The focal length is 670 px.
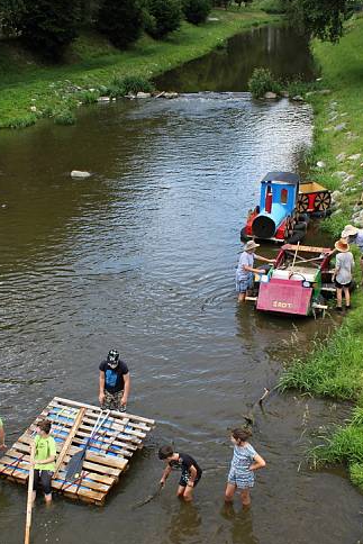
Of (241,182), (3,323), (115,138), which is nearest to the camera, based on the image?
(3,323)

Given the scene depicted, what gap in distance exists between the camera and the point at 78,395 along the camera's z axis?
44.1ft

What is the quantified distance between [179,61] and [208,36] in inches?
672

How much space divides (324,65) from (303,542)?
52.2m

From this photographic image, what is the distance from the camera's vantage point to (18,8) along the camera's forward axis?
4813cm

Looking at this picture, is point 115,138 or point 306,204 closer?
point 306,204

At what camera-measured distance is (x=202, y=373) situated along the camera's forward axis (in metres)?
14.0

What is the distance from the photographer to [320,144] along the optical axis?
1224 inches

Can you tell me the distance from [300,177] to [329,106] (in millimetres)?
13831

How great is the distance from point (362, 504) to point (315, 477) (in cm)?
95

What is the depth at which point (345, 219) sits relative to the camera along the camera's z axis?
2137 centimetres

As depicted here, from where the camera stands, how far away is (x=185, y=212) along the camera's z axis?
24.6 m

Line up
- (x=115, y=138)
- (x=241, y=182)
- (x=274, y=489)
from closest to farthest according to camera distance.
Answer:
(x=274, y=489) → (x=241, y=182) → (x=115, y=138)

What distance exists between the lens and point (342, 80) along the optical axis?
4563 centimetres

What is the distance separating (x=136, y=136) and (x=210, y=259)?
18310 millimetres

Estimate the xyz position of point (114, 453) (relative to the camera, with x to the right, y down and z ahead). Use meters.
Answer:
(-1.18, 3.16, 11.39)

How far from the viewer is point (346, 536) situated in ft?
31.2

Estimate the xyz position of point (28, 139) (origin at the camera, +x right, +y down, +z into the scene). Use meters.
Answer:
(-8.18, -7.02, 36.66)

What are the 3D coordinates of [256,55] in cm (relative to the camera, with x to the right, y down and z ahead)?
(754, -2147, 6875)

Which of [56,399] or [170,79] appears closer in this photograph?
[56,399]

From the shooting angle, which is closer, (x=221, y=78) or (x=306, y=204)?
(x=306, y=204)

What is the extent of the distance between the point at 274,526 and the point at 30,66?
156ft

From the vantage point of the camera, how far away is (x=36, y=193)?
2738 cm
